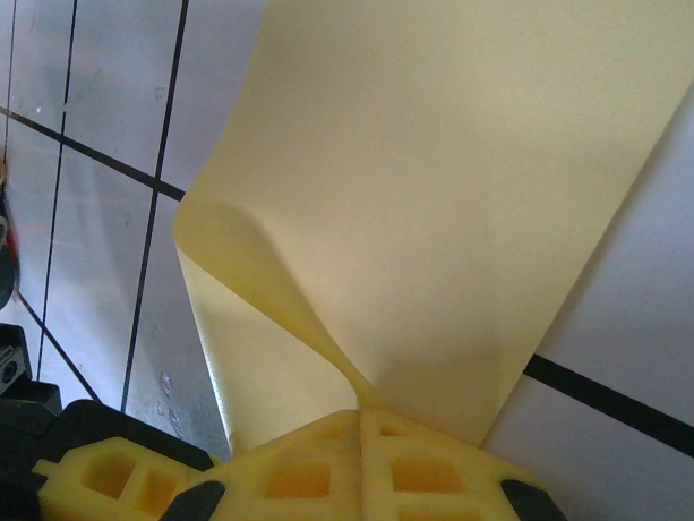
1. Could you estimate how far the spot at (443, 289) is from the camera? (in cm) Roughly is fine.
8
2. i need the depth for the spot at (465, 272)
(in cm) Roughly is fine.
8
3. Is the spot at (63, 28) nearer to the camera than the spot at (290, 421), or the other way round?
spot at (290, 421)
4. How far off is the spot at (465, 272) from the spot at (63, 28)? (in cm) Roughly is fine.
23
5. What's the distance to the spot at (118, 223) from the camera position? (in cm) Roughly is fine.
18
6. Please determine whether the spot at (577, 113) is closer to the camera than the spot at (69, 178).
Yep.
